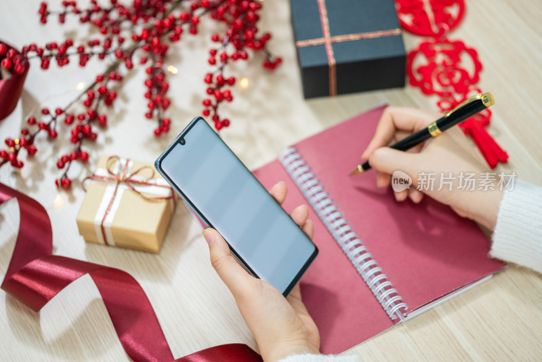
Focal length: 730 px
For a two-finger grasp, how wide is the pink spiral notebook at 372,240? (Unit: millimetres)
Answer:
137 millimetres.
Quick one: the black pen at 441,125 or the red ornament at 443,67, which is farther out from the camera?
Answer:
The red ornament.
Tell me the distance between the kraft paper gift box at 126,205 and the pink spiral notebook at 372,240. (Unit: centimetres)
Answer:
21.4 centimetres.
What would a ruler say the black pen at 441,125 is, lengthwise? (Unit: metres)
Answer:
0.133 metres.
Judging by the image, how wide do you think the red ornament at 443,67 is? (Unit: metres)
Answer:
0.074 metres.
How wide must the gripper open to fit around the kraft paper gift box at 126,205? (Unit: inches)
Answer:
3.2 inches.
